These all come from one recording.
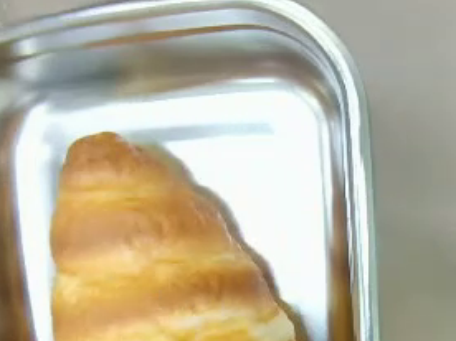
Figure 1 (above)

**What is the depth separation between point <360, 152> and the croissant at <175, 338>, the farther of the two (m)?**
0.021 m

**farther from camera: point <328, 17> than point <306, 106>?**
Yes

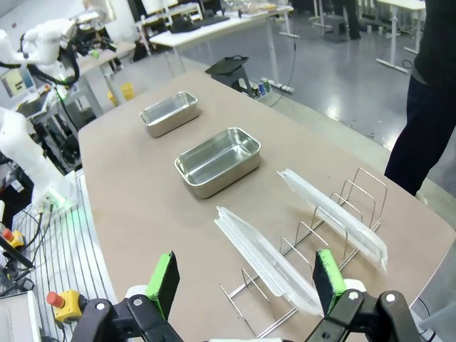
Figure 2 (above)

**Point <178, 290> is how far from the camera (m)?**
0.429 m

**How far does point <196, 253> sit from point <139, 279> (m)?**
0.127 m

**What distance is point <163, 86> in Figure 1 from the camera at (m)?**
0.175 m

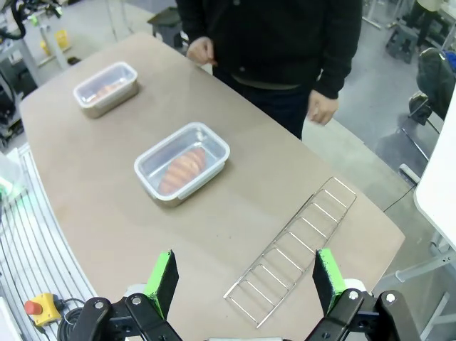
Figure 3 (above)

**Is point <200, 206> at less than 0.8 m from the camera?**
Yes

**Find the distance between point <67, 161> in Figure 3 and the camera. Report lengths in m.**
0.600 m

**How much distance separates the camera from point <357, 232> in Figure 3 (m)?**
0.514 m

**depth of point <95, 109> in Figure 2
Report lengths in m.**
2.301 m

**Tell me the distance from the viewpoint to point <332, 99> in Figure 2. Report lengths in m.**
2.332 m

